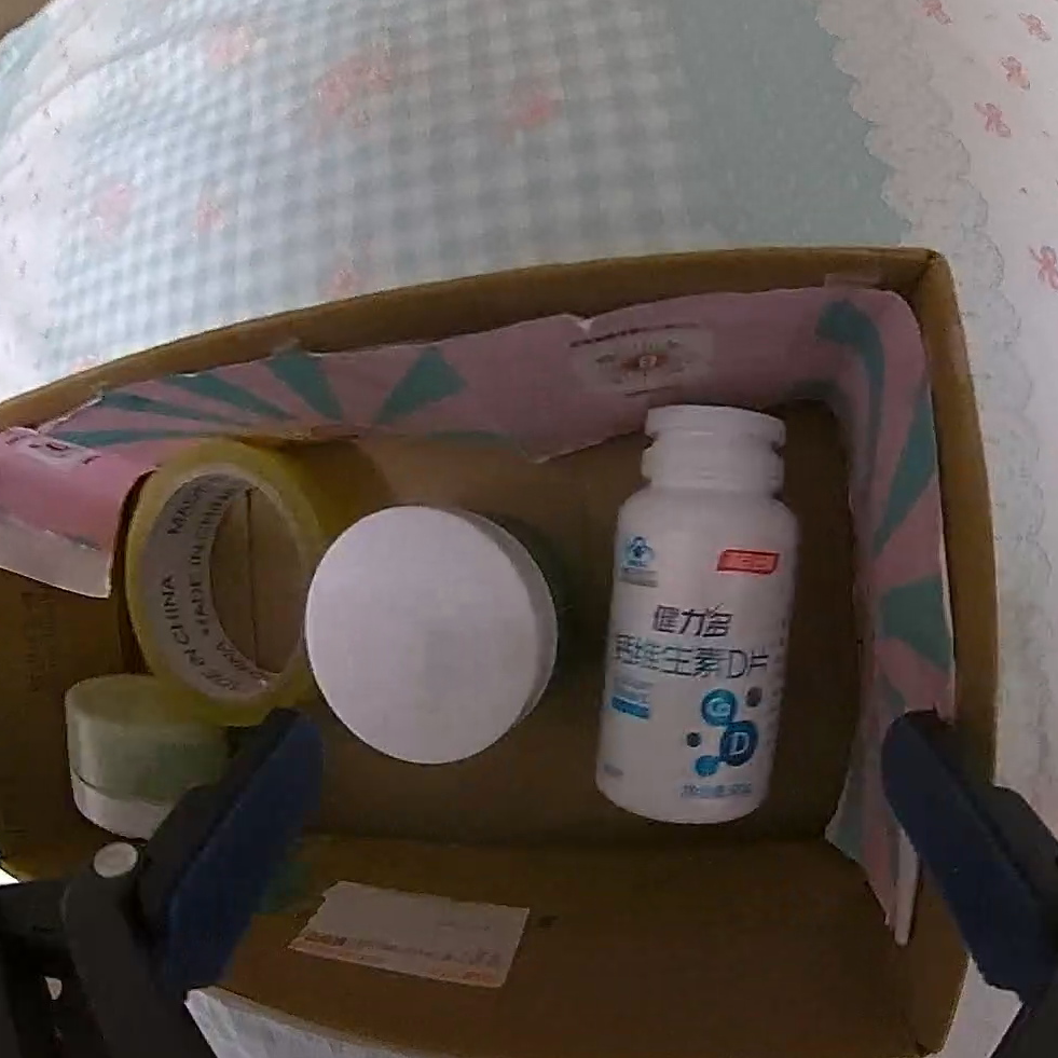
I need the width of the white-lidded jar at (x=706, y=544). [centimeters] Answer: about 4.2 cm
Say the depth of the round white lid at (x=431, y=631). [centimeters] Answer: about 15.6 cm
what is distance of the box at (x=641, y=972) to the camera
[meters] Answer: about 0.136 m
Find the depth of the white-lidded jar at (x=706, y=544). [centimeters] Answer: about 14.8 cm
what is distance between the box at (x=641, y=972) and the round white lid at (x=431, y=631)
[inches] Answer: about 4.0 in
